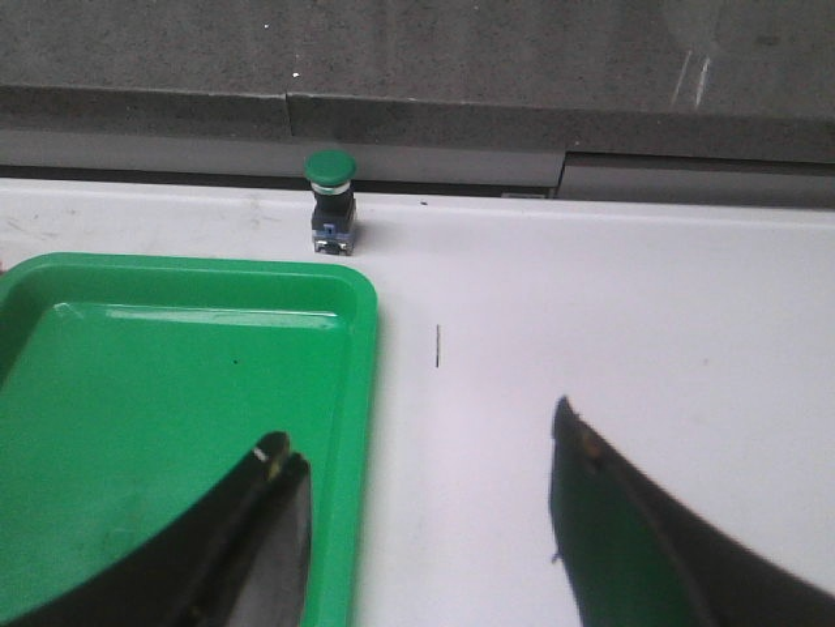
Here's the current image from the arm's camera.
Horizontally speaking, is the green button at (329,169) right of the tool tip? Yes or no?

No

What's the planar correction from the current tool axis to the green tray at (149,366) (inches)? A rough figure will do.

It's 7 in to the left and 5 in down in the gripper's frame.

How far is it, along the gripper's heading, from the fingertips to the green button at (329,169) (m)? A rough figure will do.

0.37 m along the approach axis.

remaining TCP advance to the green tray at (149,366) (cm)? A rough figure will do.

Still 29 cm.

